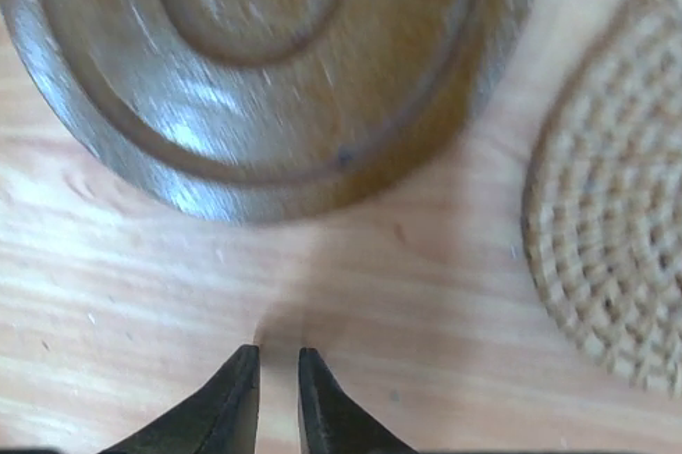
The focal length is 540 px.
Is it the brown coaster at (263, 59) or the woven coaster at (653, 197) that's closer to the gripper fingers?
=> the brown coaster
